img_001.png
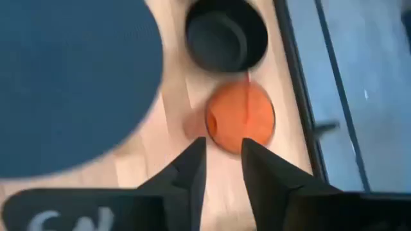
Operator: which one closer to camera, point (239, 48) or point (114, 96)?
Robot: The closer one is point (114, 96).
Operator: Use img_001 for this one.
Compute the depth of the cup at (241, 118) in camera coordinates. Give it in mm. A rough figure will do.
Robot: 398 mm from the camera.
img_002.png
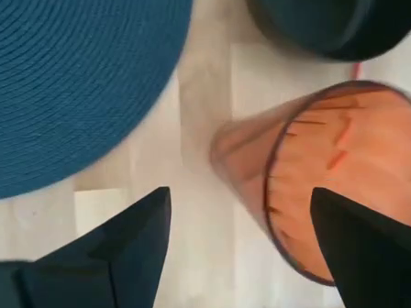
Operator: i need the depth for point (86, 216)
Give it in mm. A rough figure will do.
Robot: Somewhere near 251 mm.
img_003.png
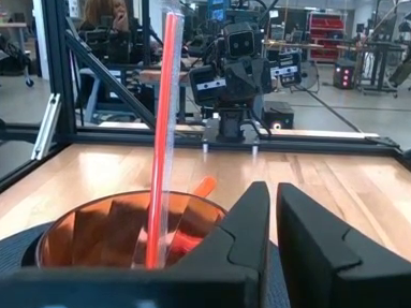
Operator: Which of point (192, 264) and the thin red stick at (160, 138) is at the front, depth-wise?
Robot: Point (192, 264) is the nearer one.
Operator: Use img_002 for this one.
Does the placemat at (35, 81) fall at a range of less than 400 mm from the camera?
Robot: Yep.
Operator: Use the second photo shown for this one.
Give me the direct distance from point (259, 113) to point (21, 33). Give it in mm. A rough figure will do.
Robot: About 207 mm.
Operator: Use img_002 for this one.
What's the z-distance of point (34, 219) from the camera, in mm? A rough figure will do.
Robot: 243 mm or so.
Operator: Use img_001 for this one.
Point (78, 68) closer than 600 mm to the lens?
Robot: Yep.
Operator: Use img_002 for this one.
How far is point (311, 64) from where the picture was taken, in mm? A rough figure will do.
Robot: Somewhere near 287 mm.
